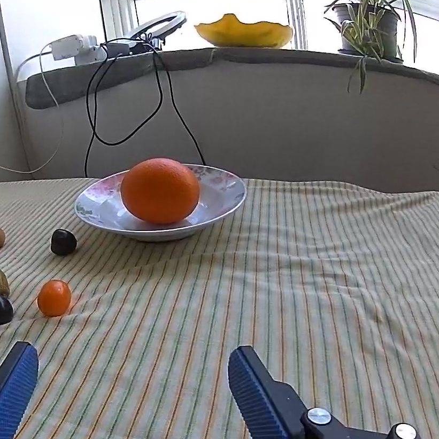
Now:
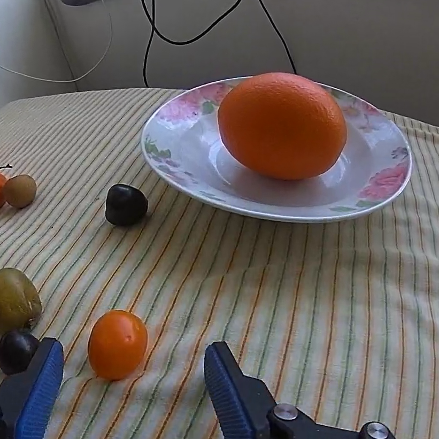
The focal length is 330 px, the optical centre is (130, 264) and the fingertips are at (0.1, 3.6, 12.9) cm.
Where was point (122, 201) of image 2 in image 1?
[61, 238]
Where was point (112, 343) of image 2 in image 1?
[50, 292]
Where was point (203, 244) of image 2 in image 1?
[109, 259]
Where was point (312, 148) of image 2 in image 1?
[177, 201]
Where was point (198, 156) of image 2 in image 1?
[110, 214]
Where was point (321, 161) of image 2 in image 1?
[184, 208]
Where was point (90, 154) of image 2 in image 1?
[42, 219]
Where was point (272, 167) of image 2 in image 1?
[154, 216]
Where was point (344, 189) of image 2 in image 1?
[199, 222]
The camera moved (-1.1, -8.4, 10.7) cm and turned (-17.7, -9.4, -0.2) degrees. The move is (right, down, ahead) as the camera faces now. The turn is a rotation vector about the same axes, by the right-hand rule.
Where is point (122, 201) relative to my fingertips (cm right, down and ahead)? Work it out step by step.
Same point in image 1: (61, 238)
Lens distortion: small
With the camera's turn undone = (61, 238) rotated by (17.7, 9.4, 0.2) degrees = (114, 131)
Disparity in y = 131 − 201 = -70 px
Pixels from centre = 131 − 264 = -133 px
Depth = (focal length × move down − pixels from centre × move ahead) ÷ disparity = (330 × (-8.4) − (-133) × 10.7) ÷ (-70) = (-2772 − (-1423.1)) ÷ (-70) = -1348.9 ÷ (-70) = 19.3 cm
Right of the camera = (x − centre x) × depth ÷ focal length = (122 − 130) × 19.3 ÷ 330 = -0.5 cm
Down from the camera = (y − centre y) × depth ÷ focal length = (201 − 264) × 19.3 ÷ 330 = -3.7 cm
From the fingertips = (right, down, depth) − fingertips = (-0.5, -3.7, 19.3) − (0.1, 3.6, 12.9) = (-0.6, -7.3, 6.4) cm
Between the fingers? no
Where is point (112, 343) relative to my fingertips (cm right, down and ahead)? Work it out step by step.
Same point in image 1: (50, 292)
Lens distortion: small
With the camera's turn undone = (50, 292) rotated by (17.7, 9.4, 0.2) degrees = (105, 189)
Disparity in y = 189 − 343 = -154 px
Pixels from centre = 189 − 264 = -75 px
Depth = (focal length × move down − pixels from centre × move ahead) ÷ disparity = (330 × (-8.4) − (-75) × 10.7) ÷ (-154) = (-2772 − (-802.5)) ÷ (-154) = -1969.5 ÷ (-154) = 12.8 cm
Right of the camera = (x − centre x) × depth ÷ focal length = (112 − 130) × 12.8 ÷ 330 = -0.7 cm
Down from the camera = (y − centre y) × depth ÷ focal length = (343 − 264) × 12.8 ÷ 330 = 3.1 cm
From the fingertips = (right, down, depth) − fingertips = (-0.7, 3.1, 12.8) − (0.1, 3.6, 12.9) = (-0.8, -0.5, -0.1) cm
Between the fingers? yes
